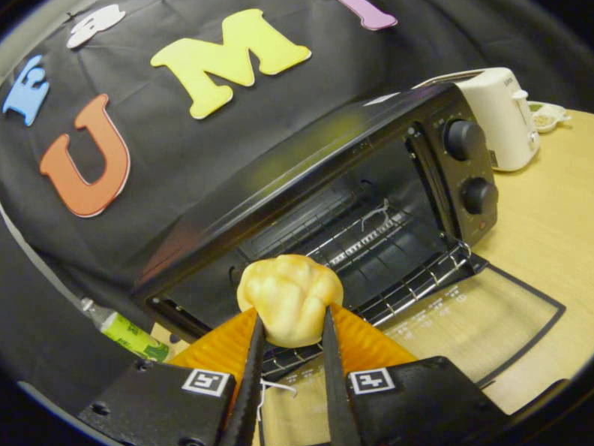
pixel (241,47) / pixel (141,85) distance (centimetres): 28.1
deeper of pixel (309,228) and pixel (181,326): pixel (309,228)
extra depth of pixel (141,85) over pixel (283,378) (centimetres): 20.2
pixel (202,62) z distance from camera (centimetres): 43.3
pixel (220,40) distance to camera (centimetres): 42.1
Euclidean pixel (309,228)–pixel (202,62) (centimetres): 53.1
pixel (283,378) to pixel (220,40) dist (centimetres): 79.1
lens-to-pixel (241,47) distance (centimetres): 43.7
